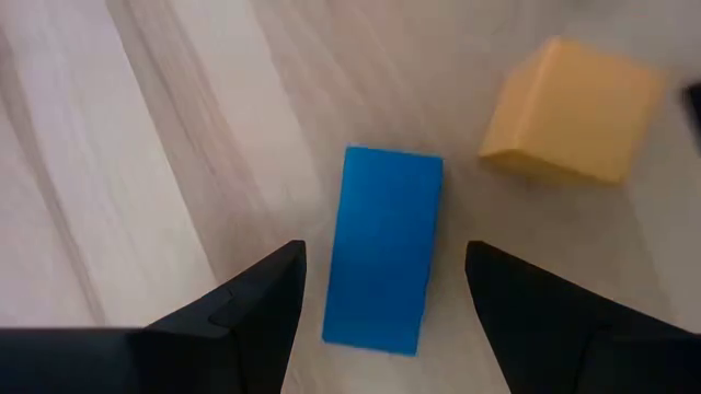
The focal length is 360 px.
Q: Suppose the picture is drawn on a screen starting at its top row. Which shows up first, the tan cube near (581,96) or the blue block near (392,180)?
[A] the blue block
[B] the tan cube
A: [B]
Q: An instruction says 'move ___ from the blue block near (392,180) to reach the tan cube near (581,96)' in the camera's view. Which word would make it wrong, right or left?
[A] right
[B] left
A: [B]
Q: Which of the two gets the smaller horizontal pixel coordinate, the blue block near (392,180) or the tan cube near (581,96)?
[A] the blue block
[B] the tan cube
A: [A]
